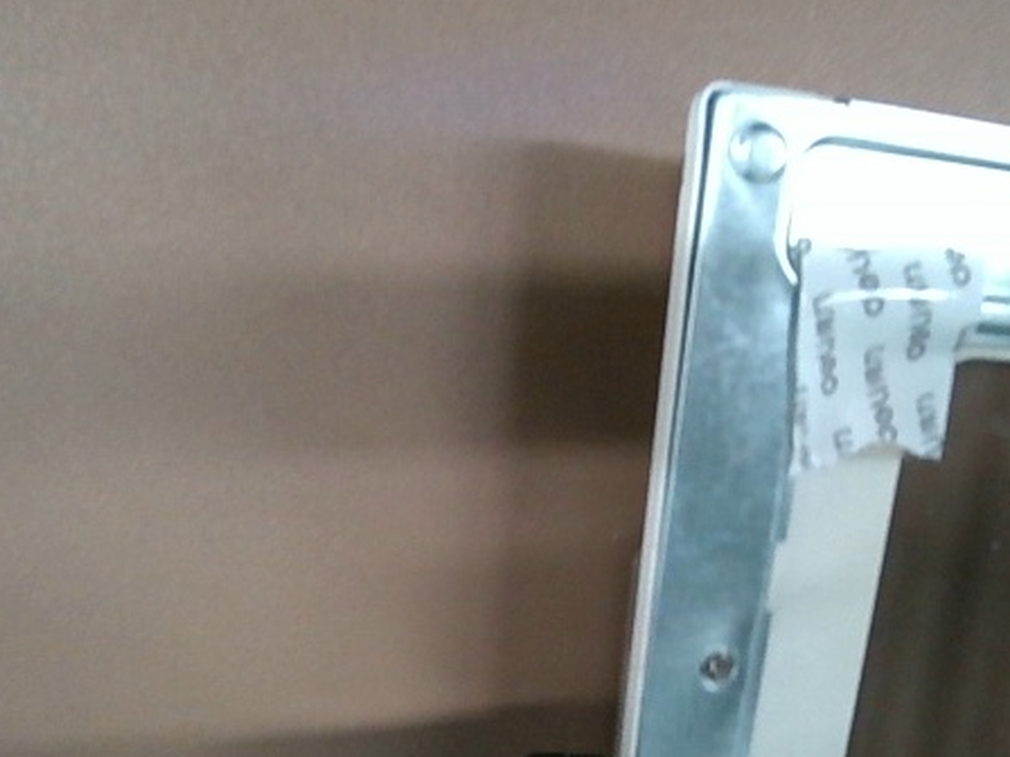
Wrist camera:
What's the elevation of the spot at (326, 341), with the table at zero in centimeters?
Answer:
Its height is 0.0 centimeters.
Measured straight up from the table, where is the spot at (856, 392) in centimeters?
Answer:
Its height is 4.1 centimeters.
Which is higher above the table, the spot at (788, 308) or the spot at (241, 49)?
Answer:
It's the spot at (788, 308).
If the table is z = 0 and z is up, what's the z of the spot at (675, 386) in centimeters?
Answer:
Its height is 3.8 centimeters.
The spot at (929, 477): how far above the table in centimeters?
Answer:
Its height is 2.2 centimeters.
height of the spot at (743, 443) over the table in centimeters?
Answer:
It's 4.0 centimeters up.
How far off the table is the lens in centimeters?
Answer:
The camera is at 15.3 centimeters.
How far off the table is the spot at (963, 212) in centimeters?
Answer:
It's 4.2 centimeters up.
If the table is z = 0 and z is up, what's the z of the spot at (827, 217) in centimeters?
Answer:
Its height is 4.0 centimeters.
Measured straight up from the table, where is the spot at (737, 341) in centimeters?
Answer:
Its height is 4.0 centimeters.
